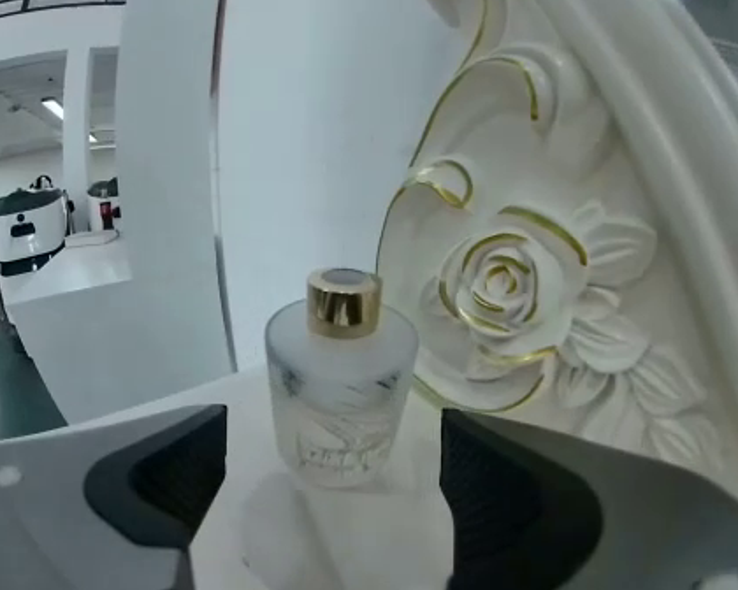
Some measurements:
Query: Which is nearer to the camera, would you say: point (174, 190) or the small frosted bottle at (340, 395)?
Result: small frosted bottle at (340, 395)
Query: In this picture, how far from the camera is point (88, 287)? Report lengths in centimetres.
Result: 49.4
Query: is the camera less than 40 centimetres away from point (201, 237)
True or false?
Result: False
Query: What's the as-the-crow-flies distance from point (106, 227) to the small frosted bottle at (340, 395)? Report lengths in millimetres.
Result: 1814
